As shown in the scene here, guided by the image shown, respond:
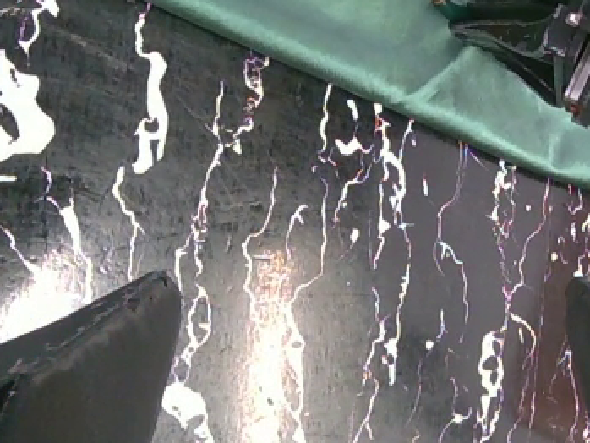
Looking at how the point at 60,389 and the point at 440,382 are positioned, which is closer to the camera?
the point at 60,389

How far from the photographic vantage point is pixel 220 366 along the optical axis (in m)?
0.318

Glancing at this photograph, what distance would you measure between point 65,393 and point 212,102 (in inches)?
8.87

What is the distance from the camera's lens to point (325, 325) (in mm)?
351

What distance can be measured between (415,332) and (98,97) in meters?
0.219

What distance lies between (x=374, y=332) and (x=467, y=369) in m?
0.087

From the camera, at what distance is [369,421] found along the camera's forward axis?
0.372m

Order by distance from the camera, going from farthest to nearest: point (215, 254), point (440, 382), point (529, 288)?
point (529, 288)
point (440, 382)
point (215, 254)

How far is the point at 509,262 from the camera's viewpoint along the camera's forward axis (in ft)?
1.426

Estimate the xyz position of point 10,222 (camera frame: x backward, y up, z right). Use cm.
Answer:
(-26.6, 0.0, -10.7)

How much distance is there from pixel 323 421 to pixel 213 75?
18.7 cm

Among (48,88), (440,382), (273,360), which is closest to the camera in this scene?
(48,88)

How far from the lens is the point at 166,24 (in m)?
0.294

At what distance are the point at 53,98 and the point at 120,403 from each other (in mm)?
184

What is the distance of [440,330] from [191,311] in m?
0.166

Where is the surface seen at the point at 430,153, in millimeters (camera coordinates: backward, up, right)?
(-388, 41, 81)

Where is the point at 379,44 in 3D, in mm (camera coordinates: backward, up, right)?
(-358, 97, 47)

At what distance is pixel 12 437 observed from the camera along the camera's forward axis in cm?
8.5

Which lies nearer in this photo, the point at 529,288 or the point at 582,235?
the point at 529,288

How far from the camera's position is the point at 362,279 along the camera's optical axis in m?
0.363

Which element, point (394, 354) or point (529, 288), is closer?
point (394, 354)

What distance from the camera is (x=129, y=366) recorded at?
0.122 m

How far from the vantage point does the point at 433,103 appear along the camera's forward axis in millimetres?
379
